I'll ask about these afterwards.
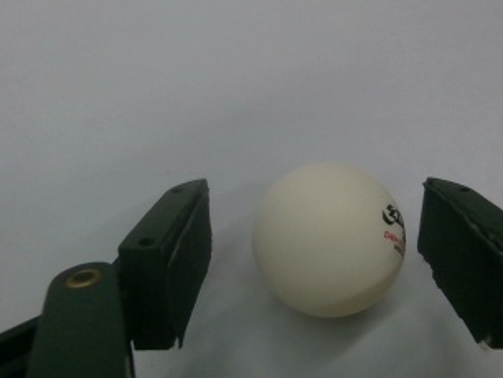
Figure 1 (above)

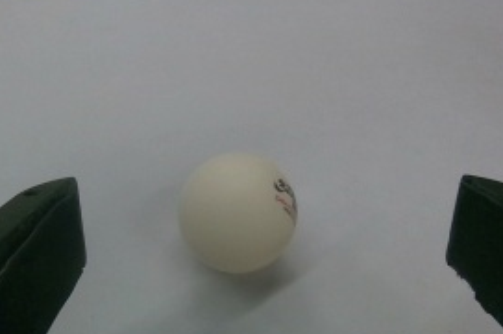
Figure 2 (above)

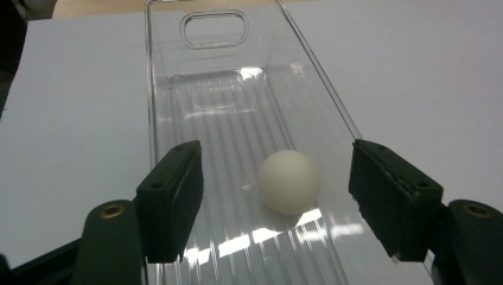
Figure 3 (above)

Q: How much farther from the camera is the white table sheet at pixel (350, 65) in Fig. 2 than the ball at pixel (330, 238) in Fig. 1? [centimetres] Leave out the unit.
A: 16.6
